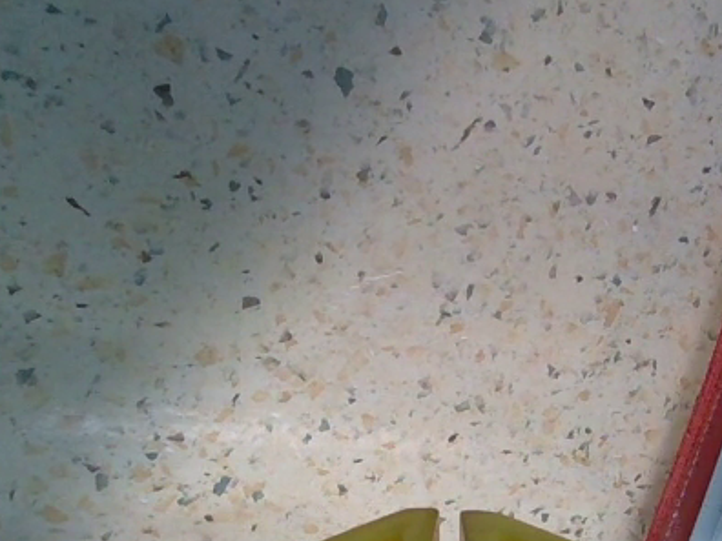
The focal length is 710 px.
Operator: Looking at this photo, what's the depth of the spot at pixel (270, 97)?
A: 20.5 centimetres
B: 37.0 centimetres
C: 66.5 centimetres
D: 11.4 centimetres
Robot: D
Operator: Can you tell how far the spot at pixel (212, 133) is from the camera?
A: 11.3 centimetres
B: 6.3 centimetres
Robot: A
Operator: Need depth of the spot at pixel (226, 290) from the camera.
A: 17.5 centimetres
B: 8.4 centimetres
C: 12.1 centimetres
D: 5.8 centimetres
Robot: C
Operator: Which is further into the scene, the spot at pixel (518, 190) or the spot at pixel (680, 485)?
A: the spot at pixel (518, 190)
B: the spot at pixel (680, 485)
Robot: B
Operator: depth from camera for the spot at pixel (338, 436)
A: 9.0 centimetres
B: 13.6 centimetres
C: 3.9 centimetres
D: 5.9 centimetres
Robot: B
